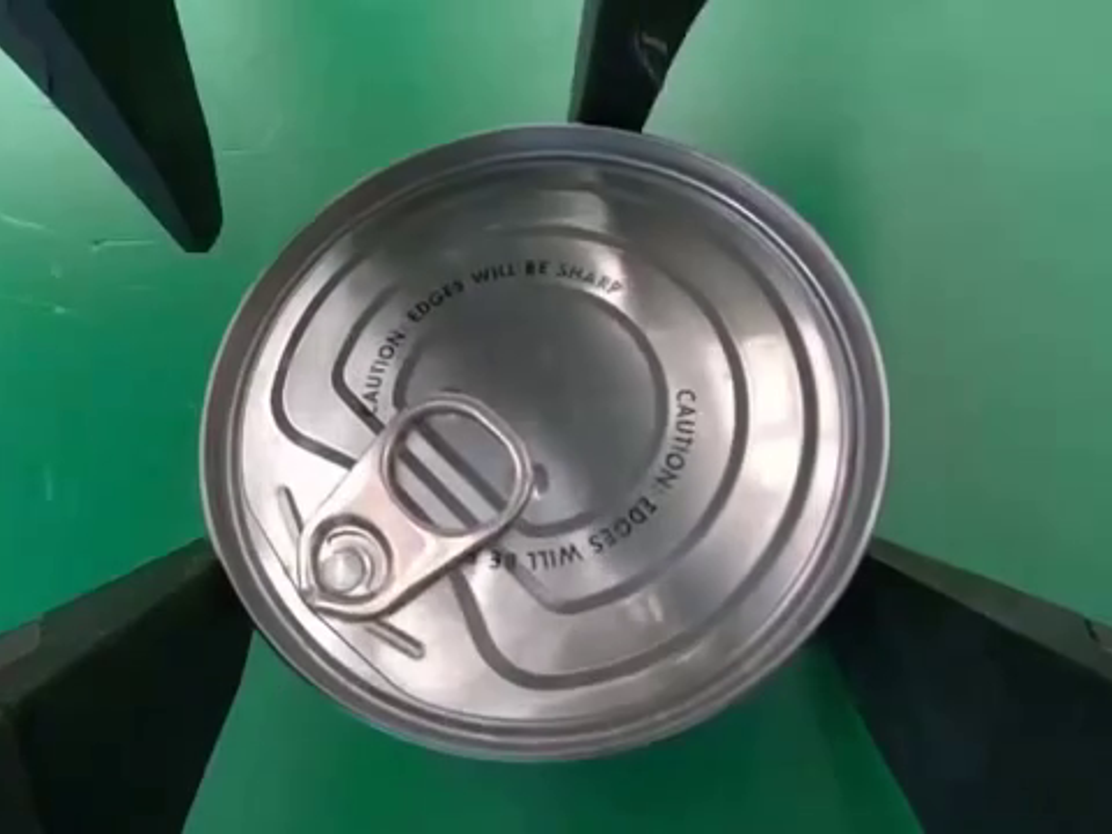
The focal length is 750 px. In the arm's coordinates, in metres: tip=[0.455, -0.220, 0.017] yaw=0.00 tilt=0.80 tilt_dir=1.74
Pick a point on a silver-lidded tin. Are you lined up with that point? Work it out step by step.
Silver-lidded tin: at (559, 286)
Spot straight below the gripper: (539, 554)
Error right in the picture ~ 0.007 m
Error up in the picture ~ 0.021 m
Picture right, in the arm's axes = (cos(yaw), sin(yaw)) = (cos(0.00), sin(0.00)) = (1.000, 0.000)
Picture up, in the arm's axes = (-sin(yaw), cos(yaw)) = (0.000, 1.000)
Move = error right * picture right + error up * picture up = 0.007 * (1.000, 0.000) + 0.021 * (0.000, 1.000) = (0.007, 0.021) m
Target = tip + move = (0.455, -0.220) + (0.007, 0.021) = (0.462, -0.199) m
Distance to move = sqrt(0.007**2 + 0.021**2) = 0.022 m
Lined up (within 0.02 m)? 0.022 >= 0.02, so no
